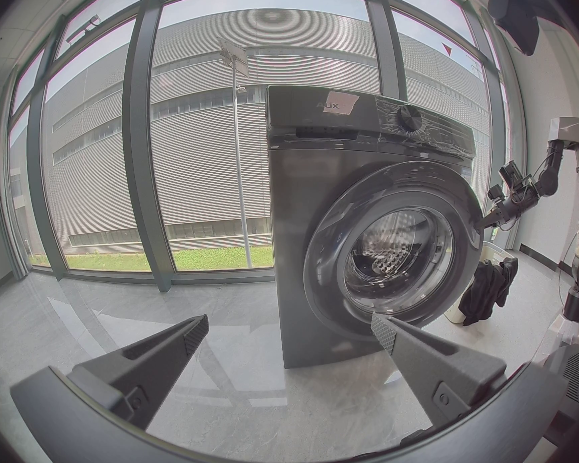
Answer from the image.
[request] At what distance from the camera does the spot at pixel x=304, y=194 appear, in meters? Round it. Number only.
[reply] 0.33
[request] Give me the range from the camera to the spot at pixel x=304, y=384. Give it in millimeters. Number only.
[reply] 491
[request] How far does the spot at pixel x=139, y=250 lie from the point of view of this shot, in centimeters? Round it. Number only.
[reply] 99
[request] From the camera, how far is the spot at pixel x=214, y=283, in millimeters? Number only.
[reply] 1058
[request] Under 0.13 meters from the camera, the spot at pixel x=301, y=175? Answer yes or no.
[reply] no
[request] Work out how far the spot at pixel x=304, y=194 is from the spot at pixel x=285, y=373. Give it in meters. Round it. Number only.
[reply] 0.63
